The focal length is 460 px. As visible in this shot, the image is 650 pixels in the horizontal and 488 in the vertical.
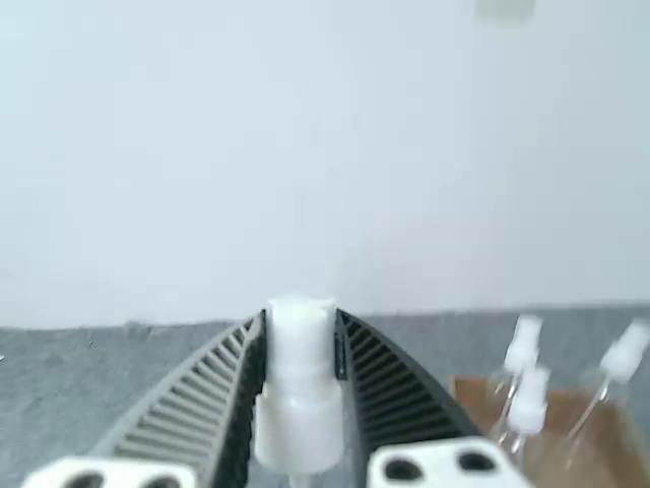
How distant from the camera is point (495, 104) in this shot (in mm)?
454

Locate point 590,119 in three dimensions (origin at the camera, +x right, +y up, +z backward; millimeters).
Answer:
(271, 131, -467)

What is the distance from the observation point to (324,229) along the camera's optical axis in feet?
1.679

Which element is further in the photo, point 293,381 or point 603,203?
point 603,203

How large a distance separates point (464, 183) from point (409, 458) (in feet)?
1.498

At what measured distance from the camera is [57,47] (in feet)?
1.357

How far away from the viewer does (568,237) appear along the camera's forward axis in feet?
1.755

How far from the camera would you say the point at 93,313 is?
0.565 m

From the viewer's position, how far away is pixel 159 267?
53.2cm

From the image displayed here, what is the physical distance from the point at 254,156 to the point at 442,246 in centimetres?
23.6

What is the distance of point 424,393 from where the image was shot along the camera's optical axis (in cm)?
9.2

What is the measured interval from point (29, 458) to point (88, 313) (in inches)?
7.27

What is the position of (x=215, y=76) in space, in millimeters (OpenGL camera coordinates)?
(-101, 161, -430)

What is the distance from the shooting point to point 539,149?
48.0cm

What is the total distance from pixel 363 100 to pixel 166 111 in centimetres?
19.2

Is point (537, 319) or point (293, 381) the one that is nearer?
point (293, 381)

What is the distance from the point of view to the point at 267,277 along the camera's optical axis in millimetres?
539

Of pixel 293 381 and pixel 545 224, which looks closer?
pixel 293 381

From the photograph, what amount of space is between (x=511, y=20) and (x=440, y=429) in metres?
0.435

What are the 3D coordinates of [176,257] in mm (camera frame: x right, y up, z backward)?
(-170, -10, -526)
